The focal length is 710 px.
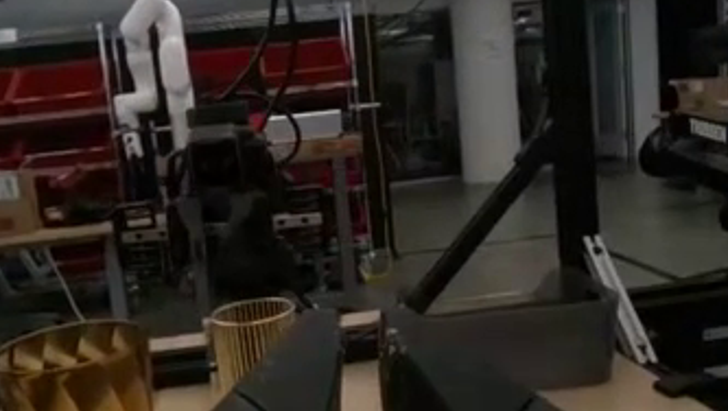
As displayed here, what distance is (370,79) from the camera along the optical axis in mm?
4606

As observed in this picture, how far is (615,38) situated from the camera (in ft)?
17.725

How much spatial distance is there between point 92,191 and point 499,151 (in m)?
3.515

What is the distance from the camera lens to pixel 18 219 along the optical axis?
8.572 ft

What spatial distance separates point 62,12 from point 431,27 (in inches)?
108.30

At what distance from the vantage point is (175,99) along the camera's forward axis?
254.8 centimetres

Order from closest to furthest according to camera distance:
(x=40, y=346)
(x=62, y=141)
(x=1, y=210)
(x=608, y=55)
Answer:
(x=40, y=346) < (x=1, y=210) < (x=62, y=141) < (x=608, y=55)

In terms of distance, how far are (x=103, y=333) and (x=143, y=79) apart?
2290 millimetres

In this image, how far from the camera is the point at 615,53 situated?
541.5 centimetres

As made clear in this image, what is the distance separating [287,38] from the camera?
14.771 feet

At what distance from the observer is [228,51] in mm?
4321

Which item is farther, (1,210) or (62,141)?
(62,141)

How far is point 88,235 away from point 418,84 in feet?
11.327

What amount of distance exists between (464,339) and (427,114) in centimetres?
502.6

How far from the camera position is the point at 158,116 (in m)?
2.591

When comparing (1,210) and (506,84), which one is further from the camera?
(506,84)

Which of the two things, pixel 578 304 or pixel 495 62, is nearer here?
pixel 578 304

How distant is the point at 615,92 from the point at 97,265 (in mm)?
3930

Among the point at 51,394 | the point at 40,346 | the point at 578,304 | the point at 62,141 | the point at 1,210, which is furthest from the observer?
the point at 62,141

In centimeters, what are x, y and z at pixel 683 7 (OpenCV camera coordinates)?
(231.6, -144.3, 538.2)

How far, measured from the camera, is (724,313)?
837 millimetres

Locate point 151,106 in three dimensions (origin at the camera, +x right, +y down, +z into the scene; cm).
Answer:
(-78.7, -36.8, 257.2)

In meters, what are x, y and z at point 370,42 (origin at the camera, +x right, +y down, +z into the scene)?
(0.032, -1.063, 4.674)
